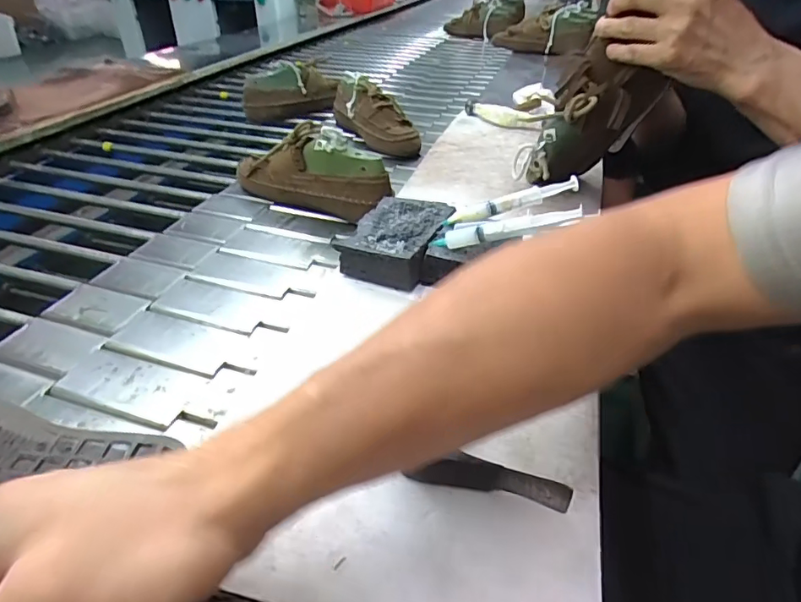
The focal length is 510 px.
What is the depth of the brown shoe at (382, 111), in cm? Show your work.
Edges: (336, 88), (420, 149)
True size across the line of sight: about 19.5 cm
Apparent size = sqrt((420 - 336)^2 + (149 - 88)^2) = 104 px
Distance = focal length * true size / apparent size = 510 * 19.5 / 104 = 95.6 cm
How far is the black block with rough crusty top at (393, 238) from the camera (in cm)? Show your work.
Edges: (340, 271), (453, 207)
True size across the line of sight: about 13.3 cm
Apparent size = sqrt((453 - 340)^2 + (271 - 207)^2) = 130 px
Distance = focal length * true size / apparent size = 510 * 13.3 / 130 = 52.2 cm
